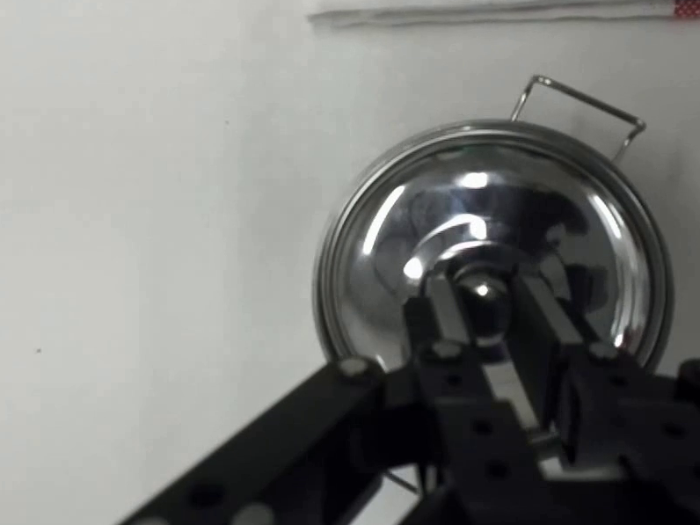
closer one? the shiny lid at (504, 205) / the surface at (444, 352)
the surface at (444, 352)
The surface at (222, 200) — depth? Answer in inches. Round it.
9 in
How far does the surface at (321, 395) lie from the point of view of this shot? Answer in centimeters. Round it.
11 cm
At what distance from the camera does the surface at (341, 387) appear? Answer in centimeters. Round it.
12 cm
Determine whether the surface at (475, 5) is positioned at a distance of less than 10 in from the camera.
yes
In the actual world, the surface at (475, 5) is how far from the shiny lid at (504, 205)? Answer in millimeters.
71 mm
